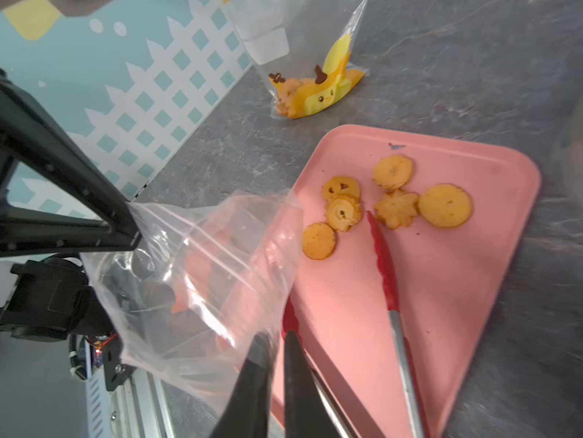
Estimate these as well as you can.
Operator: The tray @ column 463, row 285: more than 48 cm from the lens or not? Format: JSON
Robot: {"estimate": false}
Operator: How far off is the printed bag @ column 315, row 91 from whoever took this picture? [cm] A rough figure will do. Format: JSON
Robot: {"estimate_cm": 36}
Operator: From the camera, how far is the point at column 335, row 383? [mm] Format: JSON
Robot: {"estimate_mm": 226}
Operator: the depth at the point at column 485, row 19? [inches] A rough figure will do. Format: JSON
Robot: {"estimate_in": 13}
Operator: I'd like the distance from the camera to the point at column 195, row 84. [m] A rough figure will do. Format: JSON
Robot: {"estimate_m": 0.57}
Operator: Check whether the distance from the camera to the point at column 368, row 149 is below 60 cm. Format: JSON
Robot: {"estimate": true}
